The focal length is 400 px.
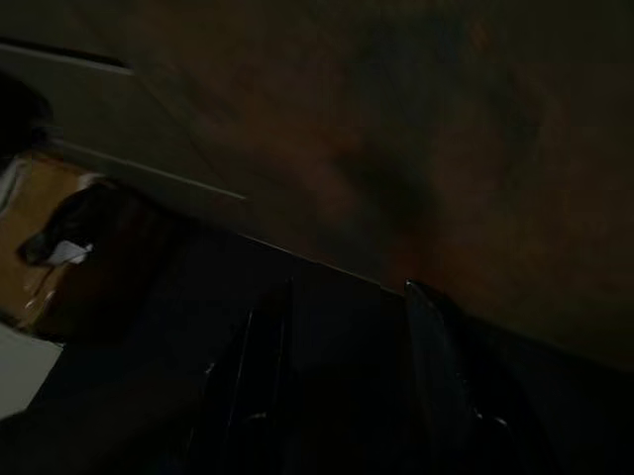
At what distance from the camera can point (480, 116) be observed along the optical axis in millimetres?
239

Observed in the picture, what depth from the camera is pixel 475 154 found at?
275mm

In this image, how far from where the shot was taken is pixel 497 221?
35.1 centimetres

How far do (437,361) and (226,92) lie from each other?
0.308 m

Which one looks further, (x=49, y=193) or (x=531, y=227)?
(x=49, y=193)

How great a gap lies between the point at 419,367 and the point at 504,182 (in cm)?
22.9

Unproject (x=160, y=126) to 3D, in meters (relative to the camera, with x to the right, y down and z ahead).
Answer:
(-0.181, -0.124, 0.471)

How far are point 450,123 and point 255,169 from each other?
0.276m

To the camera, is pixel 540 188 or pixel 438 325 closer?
pixel 438 325

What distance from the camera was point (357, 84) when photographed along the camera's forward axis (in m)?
0.257

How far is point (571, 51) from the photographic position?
0.593 feet

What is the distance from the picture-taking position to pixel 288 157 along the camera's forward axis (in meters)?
0.410

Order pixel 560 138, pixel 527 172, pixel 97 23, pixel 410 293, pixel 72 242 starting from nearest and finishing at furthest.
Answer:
pixel 410 293, pixel 560 138, pixel 527 172, pixel 97 23, pixel 72 242

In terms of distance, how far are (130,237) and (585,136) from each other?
0.873m

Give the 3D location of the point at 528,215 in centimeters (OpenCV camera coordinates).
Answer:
(17.3, -1.3, 32.2)

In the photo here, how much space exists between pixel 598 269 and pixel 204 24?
388 mm

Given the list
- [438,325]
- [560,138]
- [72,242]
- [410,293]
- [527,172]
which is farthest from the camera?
[72,242]

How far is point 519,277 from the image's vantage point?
453 millimetres

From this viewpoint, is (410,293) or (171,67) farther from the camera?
(171,67)

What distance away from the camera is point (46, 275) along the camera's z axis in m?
0.773

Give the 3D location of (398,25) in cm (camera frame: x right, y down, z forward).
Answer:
(4.3, -10.5, 20.3)

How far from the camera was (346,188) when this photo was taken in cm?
42.0

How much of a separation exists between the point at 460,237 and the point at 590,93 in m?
0.230
